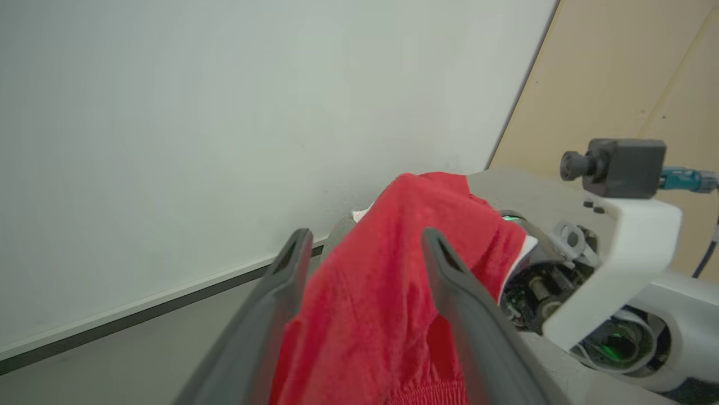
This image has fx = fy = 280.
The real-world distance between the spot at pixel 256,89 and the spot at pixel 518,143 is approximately 57 in.
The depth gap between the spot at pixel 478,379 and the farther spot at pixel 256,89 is 20 in.
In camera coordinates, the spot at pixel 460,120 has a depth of 49 in.
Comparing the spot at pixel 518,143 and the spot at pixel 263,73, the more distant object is the spot at pixel 518,143.
